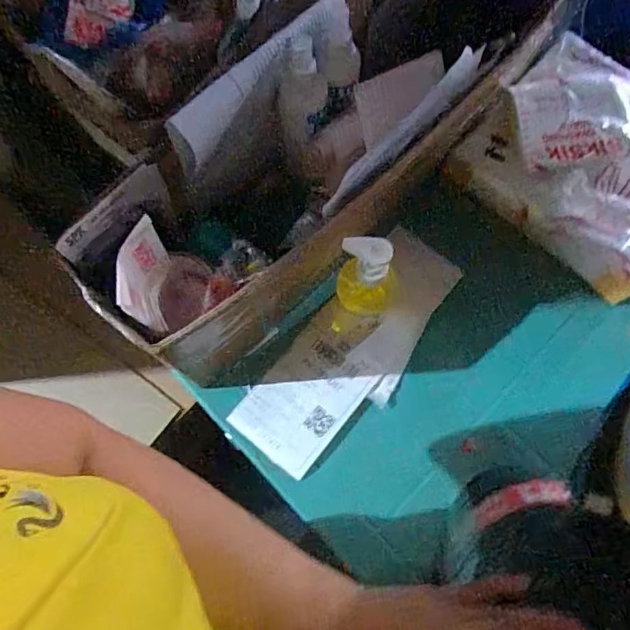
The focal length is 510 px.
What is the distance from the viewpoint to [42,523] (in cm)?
20.9

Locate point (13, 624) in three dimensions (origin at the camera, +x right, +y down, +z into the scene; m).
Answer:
(-0.099, 0.103, 0.178)

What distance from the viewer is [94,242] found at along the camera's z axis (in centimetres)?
43.0

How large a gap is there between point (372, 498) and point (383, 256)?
249 millimetres

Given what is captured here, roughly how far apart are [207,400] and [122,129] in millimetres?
280

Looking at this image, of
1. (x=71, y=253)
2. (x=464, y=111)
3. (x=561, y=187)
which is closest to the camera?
(x=71, y=253)

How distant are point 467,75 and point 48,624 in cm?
50.4

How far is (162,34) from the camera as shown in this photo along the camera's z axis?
17.85 inches

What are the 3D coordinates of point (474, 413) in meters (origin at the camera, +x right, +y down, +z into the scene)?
(0.175, 0.107, 0.542)

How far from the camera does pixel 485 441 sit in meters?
0.530

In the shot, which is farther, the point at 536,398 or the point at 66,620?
the point at 536,398

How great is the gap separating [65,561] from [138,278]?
28.7 centimetres

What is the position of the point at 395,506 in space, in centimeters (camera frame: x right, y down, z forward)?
(8.3, 19.4, 51.1)

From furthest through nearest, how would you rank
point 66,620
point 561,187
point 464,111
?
point 561,187
point 464,111
point 66,620

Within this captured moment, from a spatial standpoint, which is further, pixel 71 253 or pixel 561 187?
pixel 561 187

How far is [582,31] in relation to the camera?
23.18 inches

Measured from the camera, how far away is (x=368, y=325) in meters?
0.558

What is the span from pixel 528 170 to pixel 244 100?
1.018ft

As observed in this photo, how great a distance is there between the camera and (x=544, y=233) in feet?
1.821

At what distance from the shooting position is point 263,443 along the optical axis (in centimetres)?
53.9

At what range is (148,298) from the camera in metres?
0.473

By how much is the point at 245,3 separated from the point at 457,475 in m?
0.478

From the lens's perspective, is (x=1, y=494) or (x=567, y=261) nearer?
(x=1, y=494)
